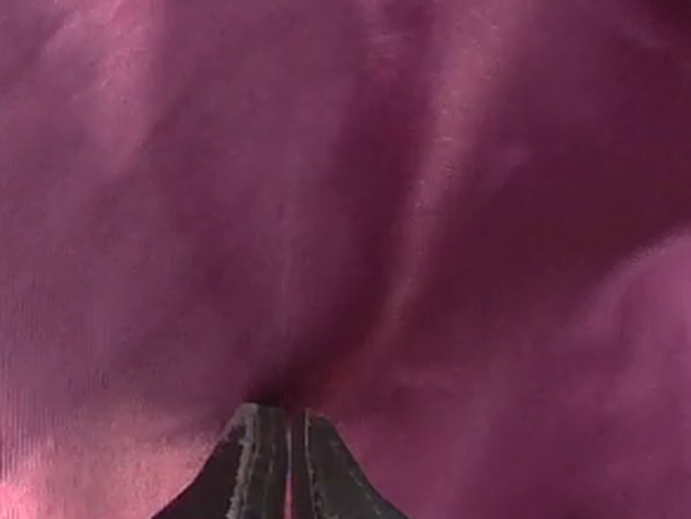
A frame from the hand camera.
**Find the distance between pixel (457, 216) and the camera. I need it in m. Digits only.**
0.155

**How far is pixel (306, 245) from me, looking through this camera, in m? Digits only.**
0.143

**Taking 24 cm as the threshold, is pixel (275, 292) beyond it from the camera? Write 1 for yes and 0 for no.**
0

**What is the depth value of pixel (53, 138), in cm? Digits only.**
13.1

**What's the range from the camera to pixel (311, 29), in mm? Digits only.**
140

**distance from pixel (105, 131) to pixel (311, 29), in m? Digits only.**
0.034

